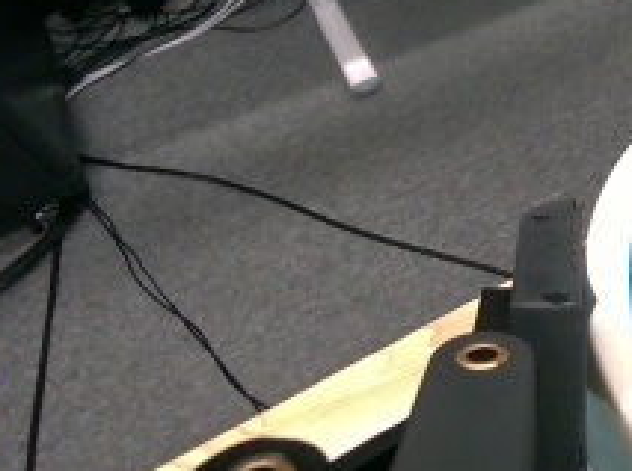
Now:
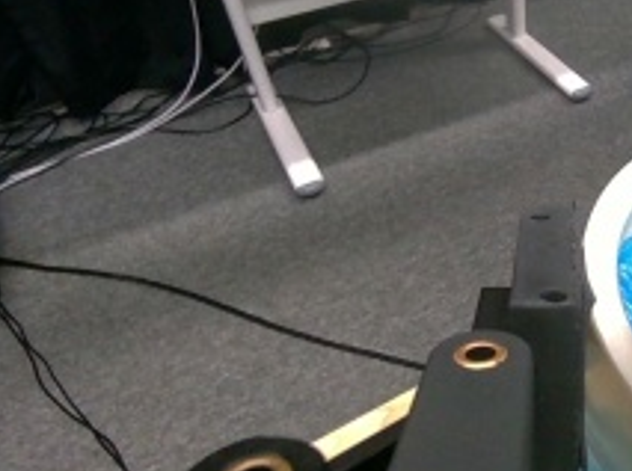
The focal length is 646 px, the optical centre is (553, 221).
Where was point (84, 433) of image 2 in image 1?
[175, 321]
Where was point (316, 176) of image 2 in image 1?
[370, 73]
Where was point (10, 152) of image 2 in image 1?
[83, 52]
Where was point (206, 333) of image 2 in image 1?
[275, 229]
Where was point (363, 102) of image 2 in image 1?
out of view
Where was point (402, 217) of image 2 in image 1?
[457, 115]
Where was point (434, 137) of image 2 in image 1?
[488, 31]
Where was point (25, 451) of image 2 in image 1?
[126, 334]
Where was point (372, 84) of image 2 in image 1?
out of view
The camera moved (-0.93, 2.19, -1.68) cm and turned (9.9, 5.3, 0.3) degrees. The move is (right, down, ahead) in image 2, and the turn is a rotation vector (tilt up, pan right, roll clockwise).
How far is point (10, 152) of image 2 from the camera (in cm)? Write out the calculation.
In image 1: (83, 52)
Lens distortion: too large to triangulate
Depth ≈ 155.9 cm
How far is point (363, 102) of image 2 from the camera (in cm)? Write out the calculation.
In image 1: out of view, so can't triangulate
Depth ≈ 172.7 cm
